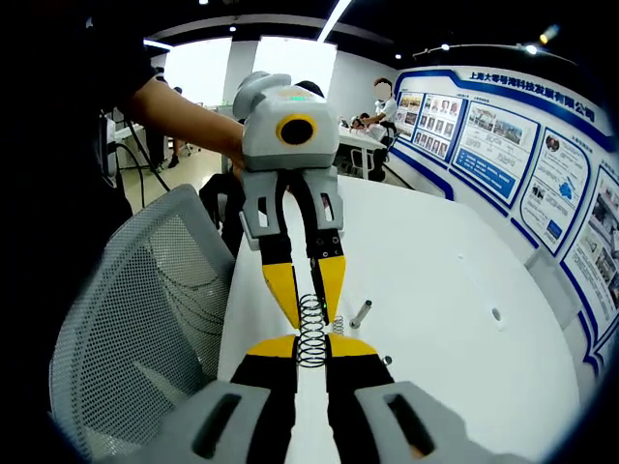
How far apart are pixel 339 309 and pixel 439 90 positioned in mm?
3743

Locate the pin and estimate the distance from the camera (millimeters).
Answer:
(360,314), 267 millimeters

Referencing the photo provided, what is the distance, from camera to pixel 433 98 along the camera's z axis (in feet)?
7.754

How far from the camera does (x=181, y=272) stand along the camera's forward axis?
247mm

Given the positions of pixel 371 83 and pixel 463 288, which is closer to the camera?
pixel 463 288

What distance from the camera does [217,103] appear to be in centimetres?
335.4

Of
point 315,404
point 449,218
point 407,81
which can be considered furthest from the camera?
point 407,81

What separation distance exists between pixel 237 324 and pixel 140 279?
14.6cm

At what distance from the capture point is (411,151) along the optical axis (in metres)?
3.196

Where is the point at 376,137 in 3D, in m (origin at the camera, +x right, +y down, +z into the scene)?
(0.823, -1.320, 2.329)

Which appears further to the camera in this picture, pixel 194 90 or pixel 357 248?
pixel 194 90

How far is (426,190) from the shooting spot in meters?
2.863

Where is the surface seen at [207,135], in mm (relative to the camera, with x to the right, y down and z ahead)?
(-137, -135, 216)

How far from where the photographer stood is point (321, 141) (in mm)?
143

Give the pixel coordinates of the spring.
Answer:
(310, 332)

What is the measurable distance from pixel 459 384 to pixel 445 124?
3347mm

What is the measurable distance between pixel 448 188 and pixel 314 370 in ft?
9.806

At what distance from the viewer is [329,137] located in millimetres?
141

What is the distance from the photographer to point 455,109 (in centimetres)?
196.9
